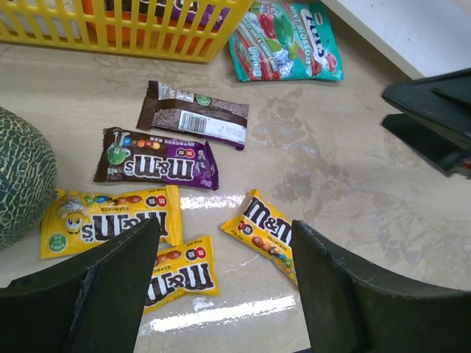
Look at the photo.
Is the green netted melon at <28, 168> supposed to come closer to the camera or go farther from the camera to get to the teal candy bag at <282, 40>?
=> farther
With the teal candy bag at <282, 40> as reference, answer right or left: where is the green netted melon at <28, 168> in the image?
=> left
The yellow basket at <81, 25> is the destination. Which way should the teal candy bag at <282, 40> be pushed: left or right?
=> left
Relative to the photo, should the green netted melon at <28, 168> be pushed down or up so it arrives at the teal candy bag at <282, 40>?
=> up
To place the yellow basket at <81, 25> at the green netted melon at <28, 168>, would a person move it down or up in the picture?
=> down
